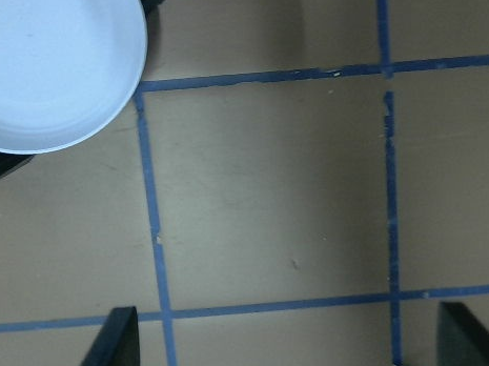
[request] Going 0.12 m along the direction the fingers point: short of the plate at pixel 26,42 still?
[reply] yes
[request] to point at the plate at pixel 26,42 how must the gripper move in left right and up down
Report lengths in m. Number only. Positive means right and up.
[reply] -0.209, 0.114
